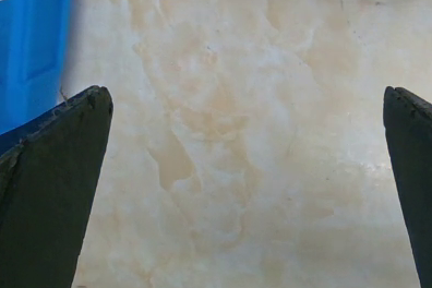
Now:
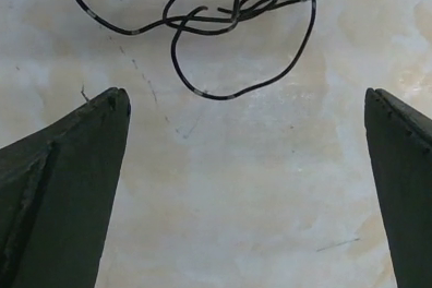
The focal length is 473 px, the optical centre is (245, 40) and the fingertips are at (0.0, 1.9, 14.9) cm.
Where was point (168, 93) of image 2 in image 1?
[351, 2]
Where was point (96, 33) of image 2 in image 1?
out of view
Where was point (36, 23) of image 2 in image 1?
out of view
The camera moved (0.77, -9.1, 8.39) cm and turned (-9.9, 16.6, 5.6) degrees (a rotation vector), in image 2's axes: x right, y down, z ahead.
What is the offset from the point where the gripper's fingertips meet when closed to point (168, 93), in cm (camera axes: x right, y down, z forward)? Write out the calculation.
Same point in image 1: (351, 2)
Lens distortion: small
With the camera's turn undone = (351, 2) rotated by (9.9, -16.6, -5.6) degrees = (205, -85)
Disparity in y = -85 - 93 = -178 px
Pixels from centre = -85 - 40 = -125 px
Depth = (focal length * move down - pixels from centre * move ahead) / disparity = (473 * (-9.1) - (-125) * 8.39) / (-178) = (-4304.3 - (-1048.75)) / (-178) = -3255.55 / (-178) = 18.3 cm
Right of the camera = (x - centre x) * depth / focal length = (168 - 245) * 18.3 / 473 = -3.0 cm
Down from the camera = (y - centre y) * depth / focal length = (93 - 40) * 18.3 / 473 = 2.1 cm
Offset = (right, down, depth) - fingertips = (-3.0, 2.1, 18.3) - (0.0, 1.9, 14.9) = (-3.0, 0.2, 3.4) cm
Would closing now pinch that exact spot? no
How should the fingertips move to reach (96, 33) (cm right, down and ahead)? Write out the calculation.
Same point in image 1: out of view, so can't triangulate
Estimated depth ≈ 17.5 cm
Right of the camera = (x - centre x) * depth / focal length = (96 - 245) * 17.5 / 473 = -5.5 cm
Down from the camera = (y - centre y) * depth / focal length = (33 - 40) * 17.5 / 473 = -0.3 cm
Offset = (right, down, depth) - fingertips = (-5.5, -0.3, 17.5) - (0.0, 1.9, 14.9) = (-5.5, -2.2, 2.6) cm
Would closing now pinch that exact spot? no
